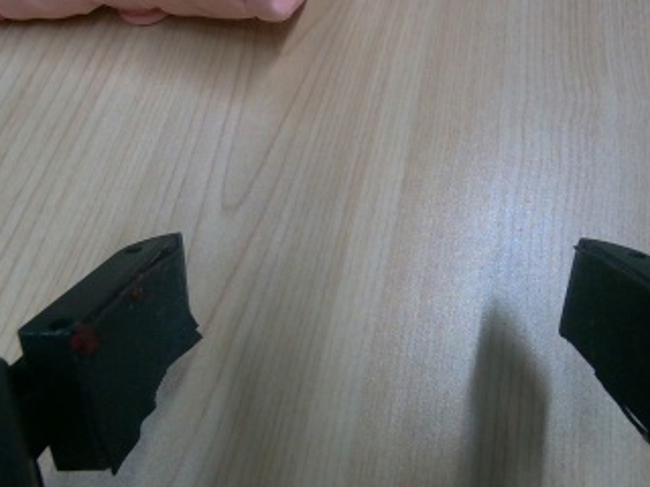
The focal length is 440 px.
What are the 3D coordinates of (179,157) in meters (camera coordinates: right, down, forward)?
(-0.044, -0.026, 0.134)

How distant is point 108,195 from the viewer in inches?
5.10

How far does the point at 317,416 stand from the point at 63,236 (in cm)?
8.6

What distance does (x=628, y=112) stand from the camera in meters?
0.14

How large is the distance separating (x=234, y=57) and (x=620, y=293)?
131 millimetres

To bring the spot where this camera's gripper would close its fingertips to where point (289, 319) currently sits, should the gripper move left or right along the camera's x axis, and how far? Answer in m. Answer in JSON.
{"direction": "left", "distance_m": 0.021}

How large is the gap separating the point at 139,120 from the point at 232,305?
0.07 metres

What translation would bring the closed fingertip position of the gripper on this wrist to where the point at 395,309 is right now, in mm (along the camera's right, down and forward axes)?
(6, 9, 1)

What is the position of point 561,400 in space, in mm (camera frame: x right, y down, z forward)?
(57, 38, 104)

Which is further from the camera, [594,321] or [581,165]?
[581,165]

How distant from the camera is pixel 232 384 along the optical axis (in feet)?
0.35

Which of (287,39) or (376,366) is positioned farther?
(287,39)

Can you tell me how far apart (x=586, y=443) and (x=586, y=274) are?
0.05m

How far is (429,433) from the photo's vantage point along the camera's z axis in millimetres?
102

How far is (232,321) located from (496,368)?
67 millimetres

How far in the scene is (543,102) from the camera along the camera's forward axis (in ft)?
0.45

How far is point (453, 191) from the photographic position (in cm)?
12.6

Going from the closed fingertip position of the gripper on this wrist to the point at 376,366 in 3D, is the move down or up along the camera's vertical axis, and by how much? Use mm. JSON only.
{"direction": "down", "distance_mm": 23}

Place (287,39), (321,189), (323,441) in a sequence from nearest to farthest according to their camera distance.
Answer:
(323,441) → (321,189) → (287,39)

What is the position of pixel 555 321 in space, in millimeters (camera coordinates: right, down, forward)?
(59, 20, 111)

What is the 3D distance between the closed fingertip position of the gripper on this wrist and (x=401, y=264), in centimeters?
1.0

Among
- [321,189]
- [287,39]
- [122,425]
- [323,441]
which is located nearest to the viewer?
[122,425]

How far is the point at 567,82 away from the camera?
0.14 m

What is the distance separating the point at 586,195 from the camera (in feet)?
0.41

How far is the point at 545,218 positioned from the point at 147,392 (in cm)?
10.9

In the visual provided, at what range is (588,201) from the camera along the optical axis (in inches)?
4.88
